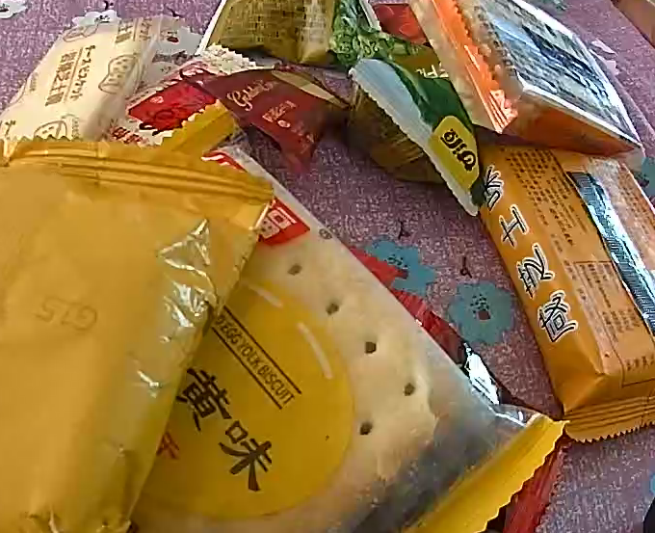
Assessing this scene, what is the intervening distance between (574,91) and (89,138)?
5.91 inches

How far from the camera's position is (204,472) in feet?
0.283

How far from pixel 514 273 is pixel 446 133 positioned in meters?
0.042

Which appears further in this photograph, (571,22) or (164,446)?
(571,22)

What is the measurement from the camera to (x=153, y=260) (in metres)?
0.085

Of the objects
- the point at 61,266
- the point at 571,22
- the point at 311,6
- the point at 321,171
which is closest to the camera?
the point at 61,266

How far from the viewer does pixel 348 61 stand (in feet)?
0.667

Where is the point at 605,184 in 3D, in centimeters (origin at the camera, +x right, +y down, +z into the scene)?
(9.5, -2.7, 18.2)

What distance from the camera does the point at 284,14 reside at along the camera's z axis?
204 mm

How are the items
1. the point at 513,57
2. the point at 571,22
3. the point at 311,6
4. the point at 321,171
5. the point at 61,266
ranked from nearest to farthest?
1. the point at 61,266
2. the point at 513,57
3. the point at 321,171
4. the point at 311,6
5. the point at 571,22

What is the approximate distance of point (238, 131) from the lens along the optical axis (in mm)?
131

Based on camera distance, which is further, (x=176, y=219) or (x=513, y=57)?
(x=513, y=57)

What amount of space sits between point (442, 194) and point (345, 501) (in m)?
0.118

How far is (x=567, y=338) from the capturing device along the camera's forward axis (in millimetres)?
142

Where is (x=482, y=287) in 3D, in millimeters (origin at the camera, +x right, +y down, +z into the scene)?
(44, 5, 164)

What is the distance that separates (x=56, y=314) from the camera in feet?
0.246

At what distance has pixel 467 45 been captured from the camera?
0.153 metres

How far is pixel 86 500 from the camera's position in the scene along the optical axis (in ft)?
0.210

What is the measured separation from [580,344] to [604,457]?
0.032 meters

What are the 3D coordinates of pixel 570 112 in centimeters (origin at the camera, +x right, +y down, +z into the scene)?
(7.7, -4.5, 16.7)

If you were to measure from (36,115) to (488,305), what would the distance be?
5.28 inches

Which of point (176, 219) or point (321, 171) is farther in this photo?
point (321, 171)

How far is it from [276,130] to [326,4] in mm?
100
